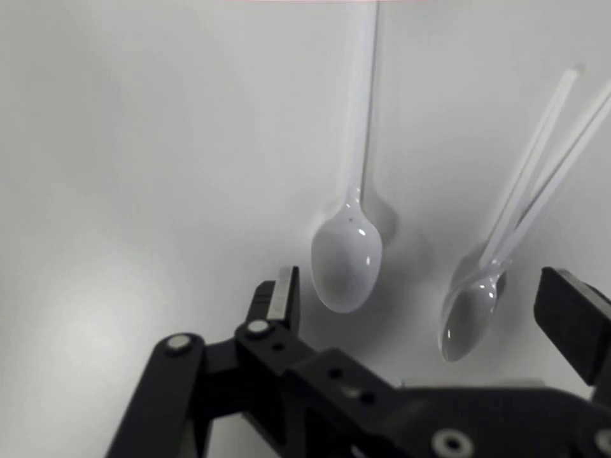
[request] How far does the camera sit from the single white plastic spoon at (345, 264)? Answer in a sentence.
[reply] Seen from the camera, the single white plastic spoon at (345, 264) lies at a depth of 24.1 cm.
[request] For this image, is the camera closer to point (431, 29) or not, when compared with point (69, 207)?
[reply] Yes
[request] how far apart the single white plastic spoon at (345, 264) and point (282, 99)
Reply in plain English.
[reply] Straight-line distance, the single white plastic spoon at (345, 264) to point (282, 99): 9.7 cm.
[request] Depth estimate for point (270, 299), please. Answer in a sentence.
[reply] In camera coordinates, point (270, 299) has a depth of 13.4 cm.
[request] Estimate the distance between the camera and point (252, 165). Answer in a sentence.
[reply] Point (252, 165) sits 20.7 cm from the camera.
